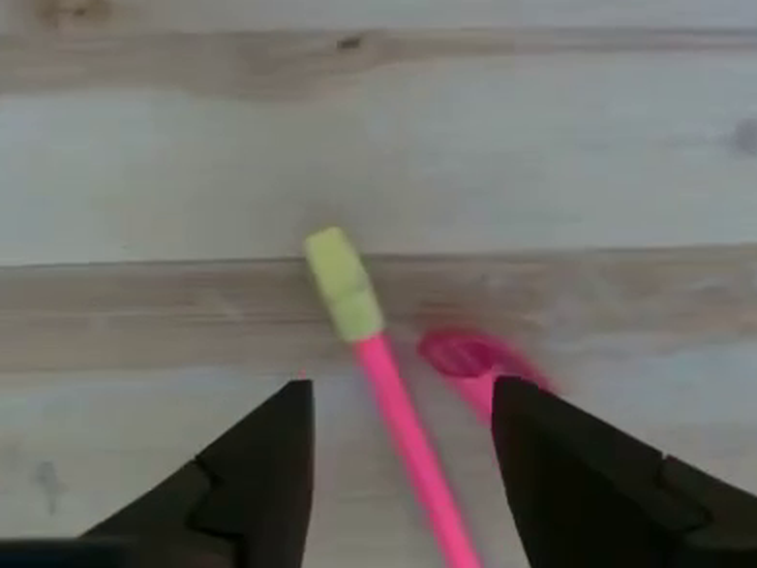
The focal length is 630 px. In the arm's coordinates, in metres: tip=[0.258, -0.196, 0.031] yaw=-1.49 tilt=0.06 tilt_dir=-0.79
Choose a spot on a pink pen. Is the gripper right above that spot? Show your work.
Pink pen: pixel (339, 272)
Where the gripper would land: (382, 332)
Offset right in the image ≈ -0.010 m
Offset up in the image ≈ 0.014 m
Image right, in the arm's axes = (cos(yaw), sin(yaw)) = (cos(-1.49), sin(-1.49)) = (0.081, -0.997)
Image up, in the arm's axes = (-sin(yaw), cos(yaw)) = (0.997, 0.081)
Move = offset right * image right + offset up * image up = -0.010 * (0.081, -0.997) + 0.014 * (0.997, 0.081) = (0.013, 0.011) m
Target = tip + move = (0.258, -0.196) + (0.013, 0.011) = (0.271, -0.185) m
Distance to move = sqrt(0.013^2 + 0.011^2) = 0.017 m
Lined up (within 0.02 m)? 0.017 < 0.02, so yes
